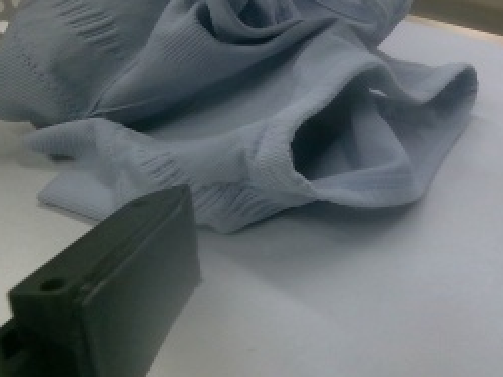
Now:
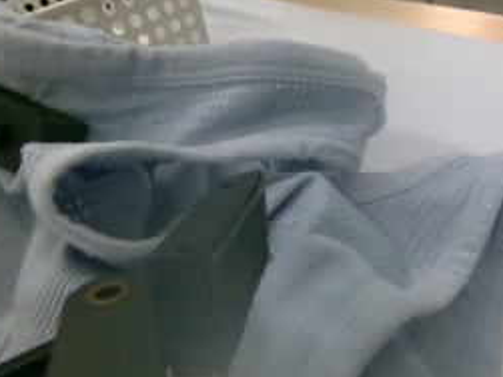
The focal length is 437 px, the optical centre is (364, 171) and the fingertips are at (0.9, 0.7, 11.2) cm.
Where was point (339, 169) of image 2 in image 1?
[374, 25]
